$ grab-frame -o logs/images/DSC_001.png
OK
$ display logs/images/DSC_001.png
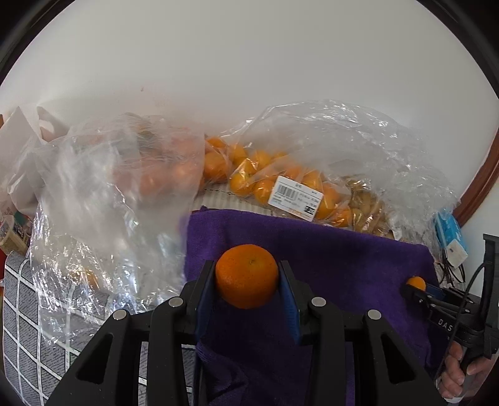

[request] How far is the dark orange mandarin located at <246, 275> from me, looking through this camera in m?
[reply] 0.099
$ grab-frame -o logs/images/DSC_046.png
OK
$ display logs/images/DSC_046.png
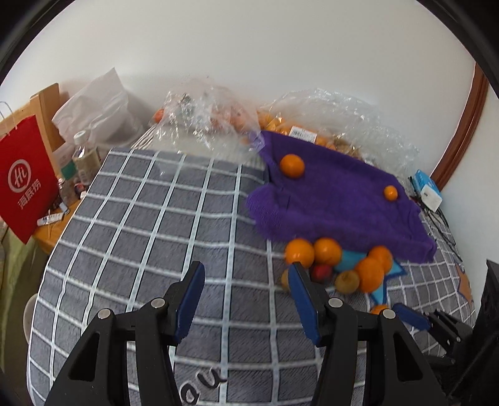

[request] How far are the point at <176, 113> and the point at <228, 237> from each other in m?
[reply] 0.226
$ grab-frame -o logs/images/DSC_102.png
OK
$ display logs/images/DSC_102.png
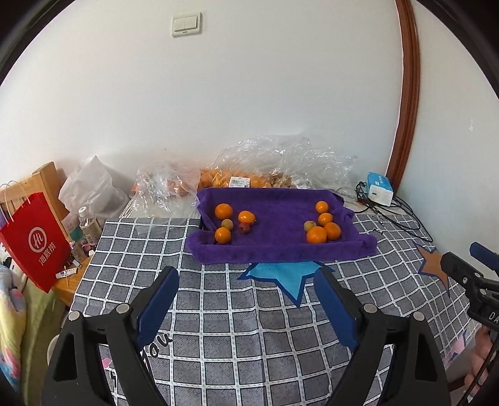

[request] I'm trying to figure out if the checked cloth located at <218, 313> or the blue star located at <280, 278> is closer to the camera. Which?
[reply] checked cloth
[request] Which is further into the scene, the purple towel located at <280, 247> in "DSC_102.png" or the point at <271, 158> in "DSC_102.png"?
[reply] point at <271, 158> in "DSC_102.png"
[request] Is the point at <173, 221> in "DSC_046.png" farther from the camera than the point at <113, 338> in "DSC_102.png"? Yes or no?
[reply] yes
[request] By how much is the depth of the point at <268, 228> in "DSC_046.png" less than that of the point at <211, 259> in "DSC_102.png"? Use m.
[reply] 0.120
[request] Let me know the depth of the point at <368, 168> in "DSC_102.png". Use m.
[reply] 0.638
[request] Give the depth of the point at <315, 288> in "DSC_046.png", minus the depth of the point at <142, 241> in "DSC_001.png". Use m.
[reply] -0.058
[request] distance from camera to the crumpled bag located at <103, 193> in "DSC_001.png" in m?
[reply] 0.135
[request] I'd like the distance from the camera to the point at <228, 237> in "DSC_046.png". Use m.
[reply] 0.201
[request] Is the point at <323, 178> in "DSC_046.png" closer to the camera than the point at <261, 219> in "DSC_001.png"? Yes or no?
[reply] no
